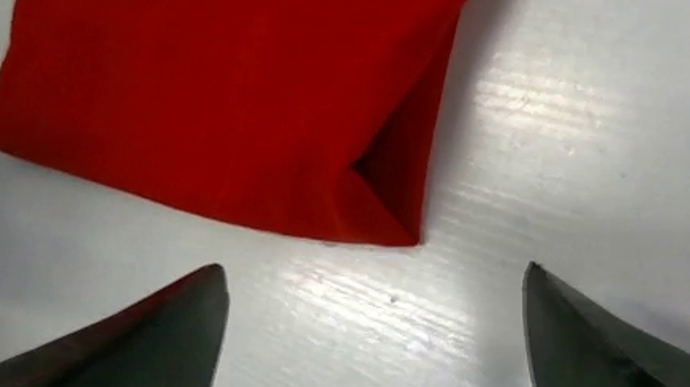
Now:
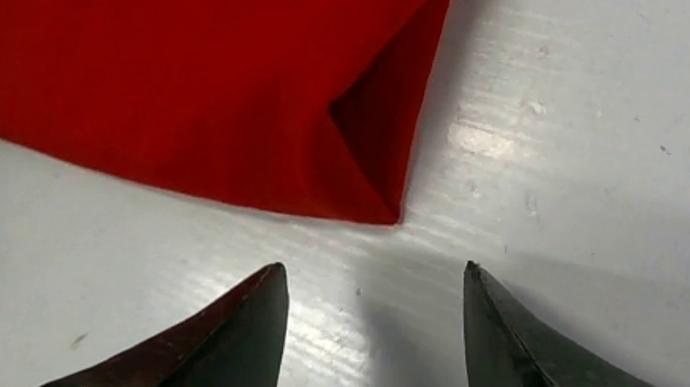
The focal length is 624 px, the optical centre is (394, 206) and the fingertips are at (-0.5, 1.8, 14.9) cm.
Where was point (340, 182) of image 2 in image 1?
[367, 219]
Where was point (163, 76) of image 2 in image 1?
[231, 136]
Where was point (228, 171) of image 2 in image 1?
[284, 209]
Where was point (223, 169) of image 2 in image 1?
[281, 208]
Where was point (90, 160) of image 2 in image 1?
[182, 204]
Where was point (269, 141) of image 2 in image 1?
[312, 186]
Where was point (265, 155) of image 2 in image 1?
[310, 197]
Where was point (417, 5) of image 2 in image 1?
[414, 77]
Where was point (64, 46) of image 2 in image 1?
[158, 114]
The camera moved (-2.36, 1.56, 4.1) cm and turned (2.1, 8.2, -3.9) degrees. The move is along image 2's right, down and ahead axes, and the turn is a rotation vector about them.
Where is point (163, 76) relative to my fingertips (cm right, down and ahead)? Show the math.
In image 1: (231, 136)
Lens distortion: small
With the camera's turn undone = (231, 136) rotated by (-2.1, -8.2, 3.9) degrees = (137, 142)
Disparity in y = 142 - 76 = 66 px
Pixels from centre = 142 - 206 = -64 px
Depth = (focal length × move down - pixels from centre × move ahead) / disparity = (624 × 1.56 - (-64) × 4.1) / 66 = (973.44 - (-262.4)) / 66 = 1235.84 / 66 = 18.7 cm
Right of the camera = (x - centre x) × depth / focal length = (163 - 394) × 18.7 / 624 = -6.9 cm
Down from the camera = (y - centre y) × depth / focal length = (76 - 206) × 18.7 / 624 = -3.9 cm
Offset = (right, down, depth) - fingertips = (-6.9, -3.9, 18.7) - (-0.5, 1.8, 14.9) = (-6.4, -5.7, 3.8) cm
Between the fingers? no
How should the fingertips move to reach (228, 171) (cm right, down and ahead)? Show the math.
In image 1: (284, 209)
Lens distortion: small
With the camera's turn undone = (284, 209) rotated by (-2.1, -8.2, 3.9) degrees = (188, 222)
Disparity in y = 222 - 171 = 51 px
Pixels from centre = 222 - 206 = 16 px
Depth = (focal length × move down - pixels from centre × move ahead) / disparity = (624 × 1.56 - 16 × 4.1) / 51 = (973.44 - 65.6) / 51 = 907.84 / 51 = 17.8 cm
Right of the camera = (x - centre x) × depth / focal length = (228 - 394) × 17.8 / 624 = -4.7 cm
Down from the camera = (y - centre y) × depth / focal length = (171 - 206) × 17.8 / 624 = -1.0 cm
Offset = (right, down, depth) - fingertips = (-4.7, -1.0, 17.8) - (-0.5, 1.8, 14.9) = (-4.2, -2.8, 2.9) cm
Between the fingers? no
